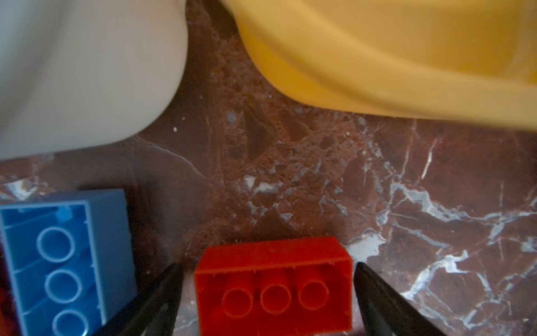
### Please find the distance between the red lego near (271, 288) and the gripper's fingertips. I need it in centimeters.
~1.3 cm.

